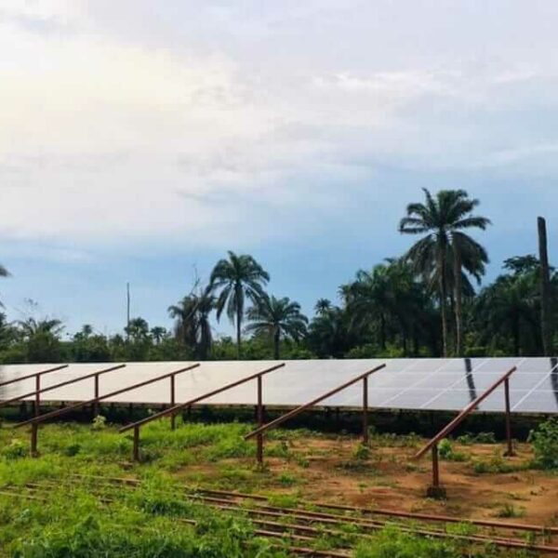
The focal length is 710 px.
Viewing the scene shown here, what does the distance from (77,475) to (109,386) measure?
944cm

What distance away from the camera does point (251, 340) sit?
53.5 metres

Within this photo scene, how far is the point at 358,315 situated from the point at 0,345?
74.0 ft

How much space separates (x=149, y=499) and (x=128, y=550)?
1653 millimetres

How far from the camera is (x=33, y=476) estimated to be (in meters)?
9.94

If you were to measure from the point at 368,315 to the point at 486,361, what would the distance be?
99.1 ft

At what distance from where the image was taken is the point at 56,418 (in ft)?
64.5

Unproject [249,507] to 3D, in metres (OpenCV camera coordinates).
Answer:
(-0.32, 2.46, 7.64)

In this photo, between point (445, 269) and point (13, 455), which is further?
point (445, 269)

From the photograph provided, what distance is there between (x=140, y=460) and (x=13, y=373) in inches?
578

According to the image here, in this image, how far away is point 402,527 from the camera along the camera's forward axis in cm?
640

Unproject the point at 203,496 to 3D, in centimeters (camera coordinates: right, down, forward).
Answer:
(-89, 256, 834)

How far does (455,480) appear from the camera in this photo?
9.50m

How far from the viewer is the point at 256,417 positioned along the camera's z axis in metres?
17.4

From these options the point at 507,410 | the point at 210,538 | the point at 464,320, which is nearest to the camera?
the point at 210,538

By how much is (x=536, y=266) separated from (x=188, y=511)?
4639 centimetres

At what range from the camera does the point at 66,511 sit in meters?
7.30

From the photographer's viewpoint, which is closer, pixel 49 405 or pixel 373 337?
pixel 49 405

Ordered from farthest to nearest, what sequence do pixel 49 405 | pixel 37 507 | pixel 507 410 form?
1. pixel 49 405
2. pixel 507 410
3. pixel 37 507

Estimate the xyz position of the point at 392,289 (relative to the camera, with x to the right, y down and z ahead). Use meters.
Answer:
(7.44, 0.70, 46.31)

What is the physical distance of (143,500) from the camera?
24.7 feet

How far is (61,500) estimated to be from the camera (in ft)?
25.9

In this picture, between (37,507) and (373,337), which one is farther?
(373,337)
